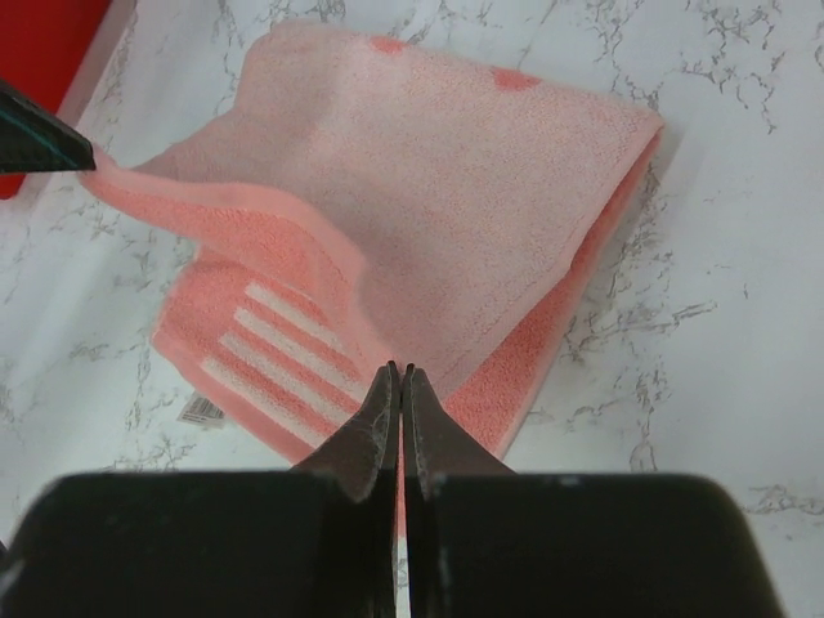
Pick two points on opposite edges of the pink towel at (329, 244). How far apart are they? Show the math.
Actual span ≈ 24.5 cm
Edge pixels: (243, 424), (424, 49)
Span in pixels = √((424 − 243)² + (424 − 49)²) = 416 px
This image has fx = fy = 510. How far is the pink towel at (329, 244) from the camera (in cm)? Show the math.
Distance = focal length × actual span ÷ span in pixels = 510 × 24.5 ÷ 416 = 30.0 cm
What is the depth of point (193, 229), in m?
0.238
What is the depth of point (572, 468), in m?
0.234
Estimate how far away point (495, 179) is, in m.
0.264
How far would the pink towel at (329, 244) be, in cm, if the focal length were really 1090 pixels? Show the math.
Distance = focal length × actual span ÷ span in pixels = 1090 × 24.5 ÷ 416 = 64.2 cm
